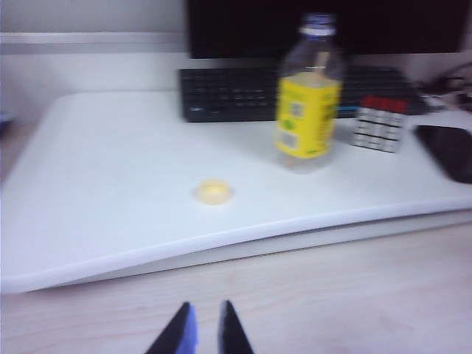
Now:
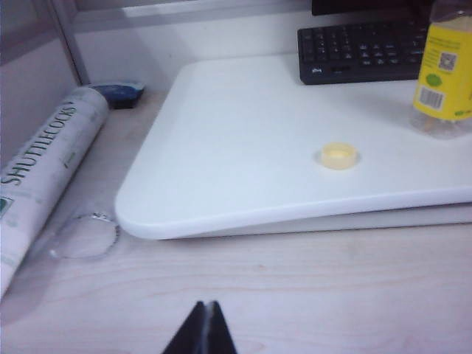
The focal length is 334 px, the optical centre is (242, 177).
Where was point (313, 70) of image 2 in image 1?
[193, 109]
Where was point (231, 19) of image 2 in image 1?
[111, 54]
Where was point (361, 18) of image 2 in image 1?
[235, 64]
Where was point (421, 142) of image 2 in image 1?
[284, 177]
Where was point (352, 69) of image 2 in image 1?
[228, 110]
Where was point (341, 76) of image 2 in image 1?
[219, 115]
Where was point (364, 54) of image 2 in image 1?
[238, 97]
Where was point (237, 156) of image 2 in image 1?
[115, 195]
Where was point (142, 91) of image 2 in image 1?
[10, 123]
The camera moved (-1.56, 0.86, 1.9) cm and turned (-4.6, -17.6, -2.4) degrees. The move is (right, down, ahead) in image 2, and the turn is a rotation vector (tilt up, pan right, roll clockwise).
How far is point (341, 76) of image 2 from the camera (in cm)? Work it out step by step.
Same point in image 1: (219, 115)
Lens distortion: small
With the camera's turn undone = (219, 115) rotated by (4.6, 17.6, 2.4) degrees = (327, 86)
Shift in x = 327 − 341 = -14 px
Pixels from centre = 327 − 242 = 85 px
Depth = (focal length × move right − pixels from centre × move ahead) ÷ shift = (334 × (-1.56) − 85 × 1.9) ÷ (-14) = (-521.04 − 161.5) ÷ (-14) = -682.54 ÷ (-14) = 48.8 cm
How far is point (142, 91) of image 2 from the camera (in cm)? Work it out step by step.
Same point in image 1: (10, 123)
Lens distortion: small
With the camera's turn undone = (10, 123) rotated by (4.6, 17.6, 2.4) degrees = (139, 98)
Shift in y = 98 − 91 = 7 px, too small to triangulate
Depth ≈ 70.0 cm
